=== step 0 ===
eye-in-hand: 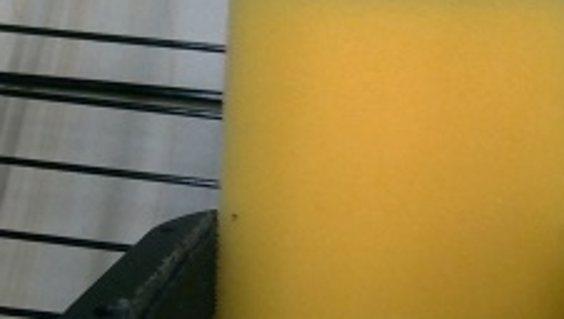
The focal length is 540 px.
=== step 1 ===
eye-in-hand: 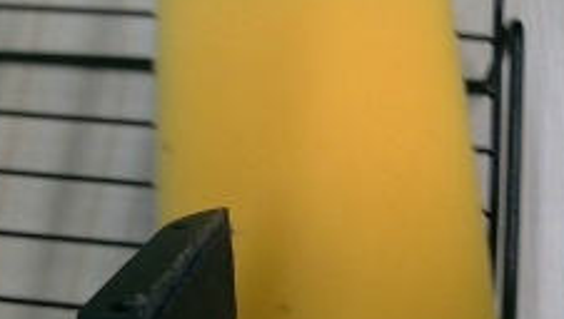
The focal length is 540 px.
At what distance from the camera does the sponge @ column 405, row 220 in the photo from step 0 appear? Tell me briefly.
Looks like 4.0 inches.
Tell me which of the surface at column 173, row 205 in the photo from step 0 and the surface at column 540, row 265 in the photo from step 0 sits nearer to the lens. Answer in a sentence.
The surface at column 540, row 265 in the photo from step 0 is the nearer one.
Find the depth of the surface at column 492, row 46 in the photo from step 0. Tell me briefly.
About 4.3 inches.
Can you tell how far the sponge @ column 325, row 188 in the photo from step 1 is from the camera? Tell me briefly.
Somewhere near 4.9 inches.
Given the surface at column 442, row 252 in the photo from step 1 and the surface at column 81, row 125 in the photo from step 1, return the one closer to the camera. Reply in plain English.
Closer: the surface at column 442, row 252 in the photo from step 1
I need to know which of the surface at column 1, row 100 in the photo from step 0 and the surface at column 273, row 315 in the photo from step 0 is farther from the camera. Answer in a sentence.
The surface at column 1, row 100 in the photo from step 0 is the farther one.
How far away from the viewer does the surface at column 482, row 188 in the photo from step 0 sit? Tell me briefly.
Somewhere near 4.0 inches.
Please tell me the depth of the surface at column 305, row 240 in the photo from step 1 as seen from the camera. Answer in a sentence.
The camera is 4.8 inches from the surface at column 305, row 240 in the photo from step 1.
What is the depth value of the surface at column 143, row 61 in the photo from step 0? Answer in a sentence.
It's roughly 7.2 inches from the lens.
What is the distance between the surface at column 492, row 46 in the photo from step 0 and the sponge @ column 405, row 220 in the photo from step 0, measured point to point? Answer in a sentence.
It comes to 1.6 inches.
